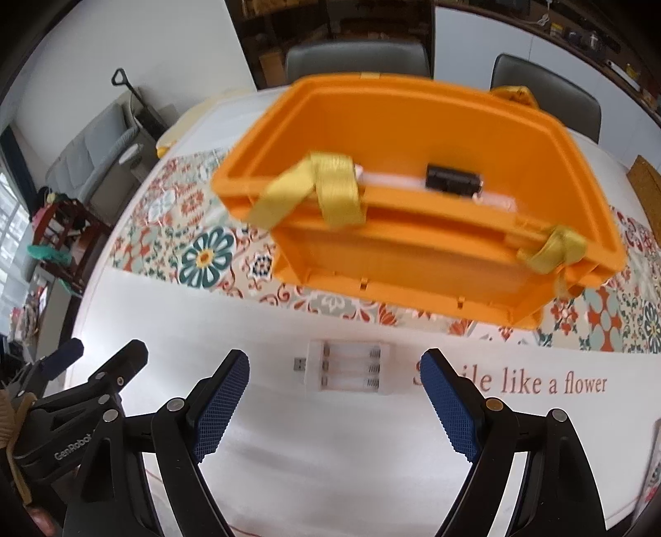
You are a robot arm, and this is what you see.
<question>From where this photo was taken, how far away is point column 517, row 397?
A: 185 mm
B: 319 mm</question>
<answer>A</answer>
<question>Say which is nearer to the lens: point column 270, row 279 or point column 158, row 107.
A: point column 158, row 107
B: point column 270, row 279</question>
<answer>B</answer>
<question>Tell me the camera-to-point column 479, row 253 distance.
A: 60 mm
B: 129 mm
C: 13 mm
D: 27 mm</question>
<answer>B</answer>
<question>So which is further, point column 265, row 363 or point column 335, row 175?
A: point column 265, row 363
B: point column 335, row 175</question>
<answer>A</answer>
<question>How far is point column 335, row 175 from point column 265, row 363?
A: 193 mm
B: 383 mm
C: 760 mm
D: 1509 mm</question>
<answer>A</answer>
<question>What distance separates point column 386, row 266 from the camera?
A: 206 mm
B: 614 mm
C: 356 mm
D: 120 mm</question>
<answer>A</answer>
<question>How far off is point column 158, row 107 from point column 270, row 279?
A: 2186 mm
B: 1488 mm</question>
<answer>A</answer>
